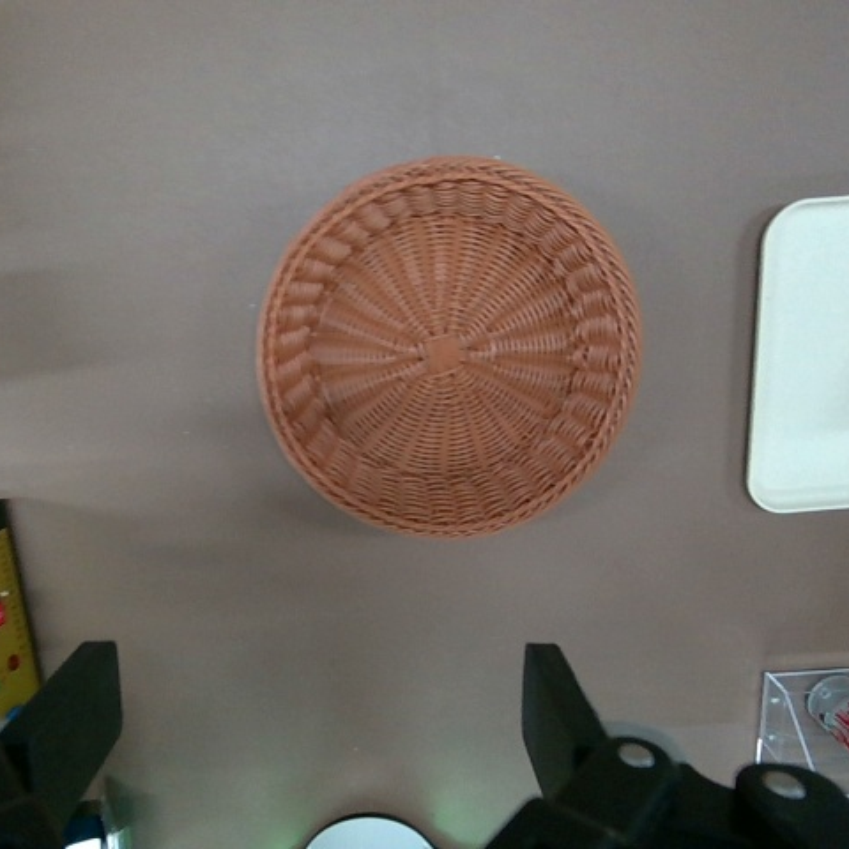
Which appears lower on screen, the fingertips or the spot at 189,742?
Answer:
the spot at 189,742
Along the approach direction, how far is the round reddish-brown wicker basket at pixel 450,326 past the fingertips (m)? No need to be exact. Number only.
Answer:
0.41
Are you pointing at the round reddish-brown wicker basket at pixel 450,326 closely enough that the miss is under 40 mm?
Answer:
nope
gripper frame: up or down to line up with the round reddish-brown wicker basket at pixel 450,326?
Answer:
up
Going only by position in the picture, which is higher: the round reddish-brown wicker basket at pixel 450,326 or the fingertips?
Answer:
the round reddish-brown wicker basket at pixel 450,326
